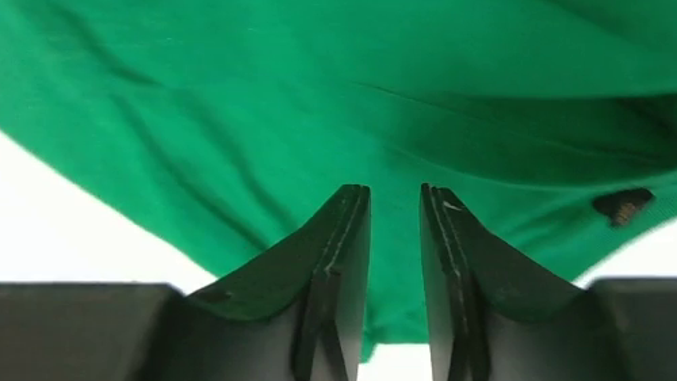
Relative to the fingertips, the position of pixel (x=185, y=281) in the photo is lower.
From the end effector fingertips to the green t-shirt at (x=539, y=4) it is 63 millimetres.
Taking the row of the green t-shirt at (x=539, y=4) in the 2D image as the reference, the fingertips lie below it.
